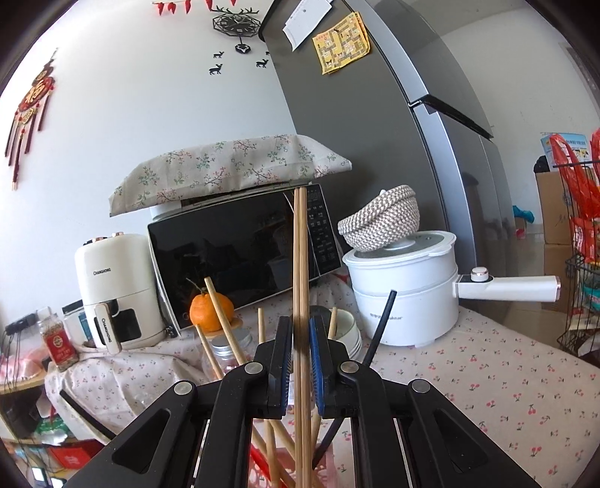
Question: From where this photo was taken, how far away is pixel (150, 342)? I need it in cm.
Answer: That's 45.9 cm.

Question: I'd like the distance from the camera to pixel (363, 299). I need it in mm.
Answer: Its depth is about 415 mm.

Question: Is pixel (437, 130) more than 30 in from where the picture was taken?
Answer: no

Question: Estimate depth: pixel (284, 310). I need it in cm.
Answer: It's about 59.8 cm away.

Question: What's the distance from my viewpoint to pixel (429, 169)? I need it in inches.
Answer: Around 18.9 in.

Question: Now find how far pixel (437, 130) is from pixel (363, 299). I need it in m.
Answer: Straight line: 0.440 m.

